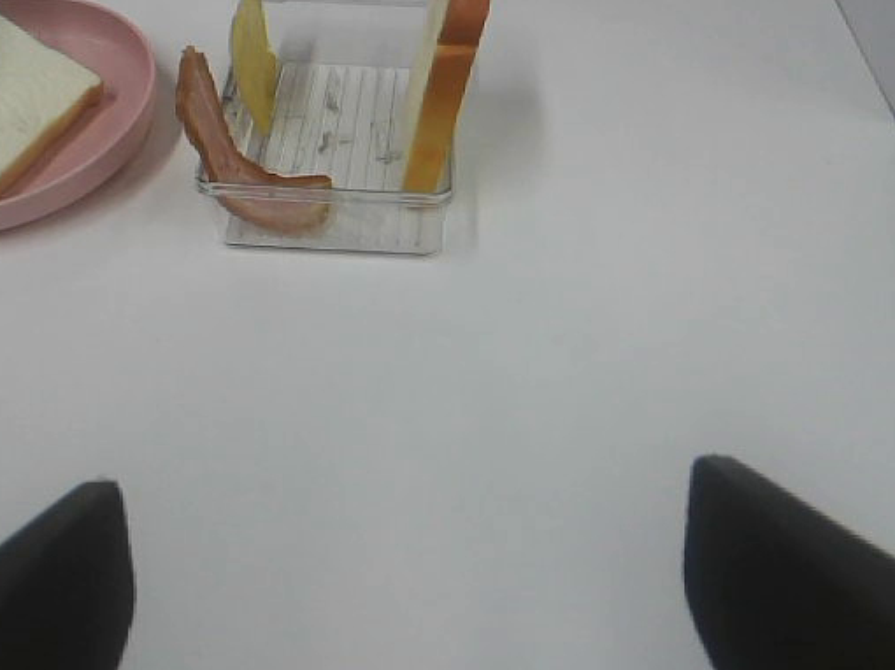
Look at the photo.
the depth at the yellow cheese slice at 251,60?
0.524 m.
Relative to the gripper, is the yellow cheese slice at 251,60 on the left? Reply YES or NO.
YES.
